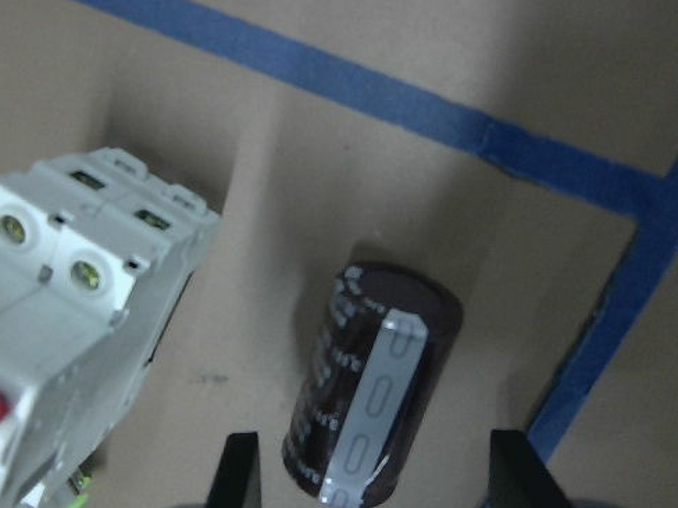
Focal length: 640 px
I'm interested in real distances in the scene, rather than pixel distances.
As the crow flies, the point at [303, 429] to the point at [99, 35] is 4.2 inches.
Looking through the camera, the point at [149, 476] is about 7.9 inches away.
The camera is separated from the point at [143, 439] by 7.7 inches.
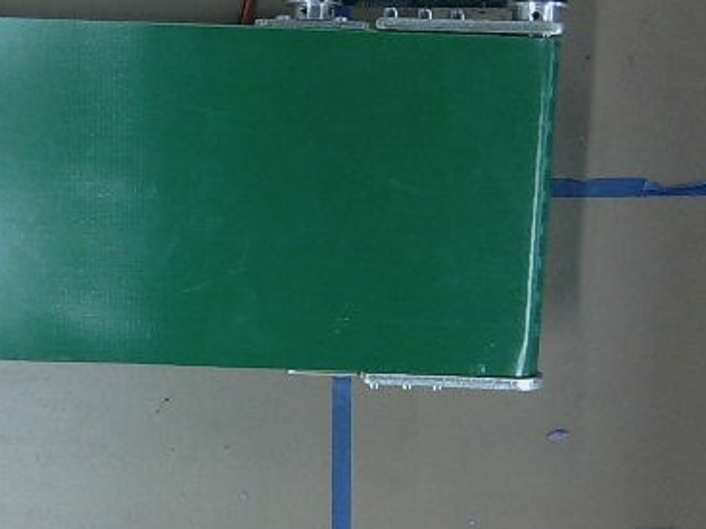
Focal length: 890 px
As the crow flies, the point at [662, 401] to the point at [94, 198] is 12.3 inches.
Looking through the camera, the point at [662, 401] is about 19.2 inches away.
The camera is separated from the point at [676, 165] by 18.4 inches.
